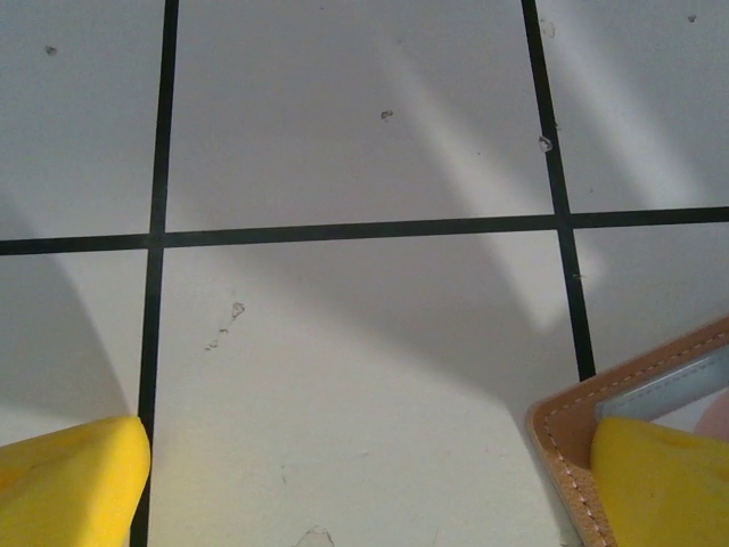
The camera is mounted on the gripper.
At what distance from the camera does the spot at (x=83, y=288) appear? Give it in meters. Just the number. 0.107
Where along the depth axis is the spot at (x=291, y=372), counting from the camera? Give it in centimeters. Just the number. 10.2
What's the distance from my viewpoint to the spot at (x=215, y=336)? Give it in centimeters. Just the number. 10.4
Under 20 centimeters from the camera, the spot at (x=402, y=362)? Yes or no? Yes
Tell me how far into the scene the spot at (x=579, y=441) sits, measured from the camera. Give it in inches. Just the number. 3.7
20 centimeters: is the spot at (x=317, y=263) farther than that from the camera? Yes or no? No
